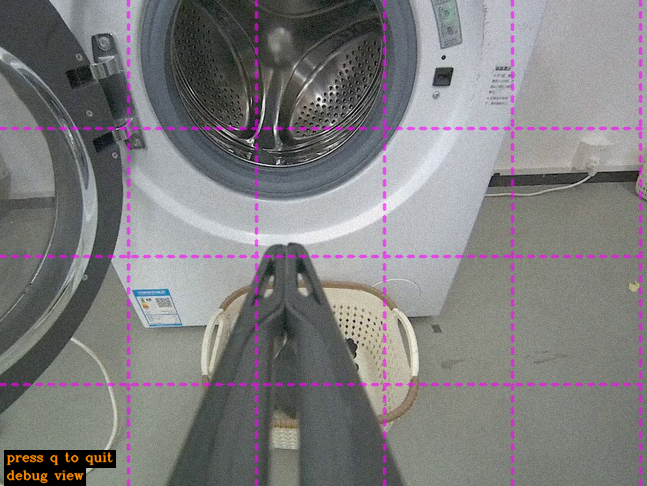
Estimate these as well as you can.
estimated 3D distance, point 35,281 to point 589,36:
129.5 cm
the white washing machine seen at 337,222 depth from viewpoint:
53.5 cm
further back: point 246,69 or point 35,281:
Point 246,69
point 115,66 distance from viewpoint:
35.9 cm
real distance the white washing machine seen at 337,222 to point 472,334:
38.9 cm
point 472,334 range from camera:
69.6 cm
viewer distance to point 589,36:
87.4 cm
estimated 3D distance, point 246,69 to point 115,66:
39.4 cm
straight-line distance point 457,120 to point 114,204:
46.0 cm
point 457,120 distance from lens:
44.2 cm
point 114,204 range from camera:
39.0 cm
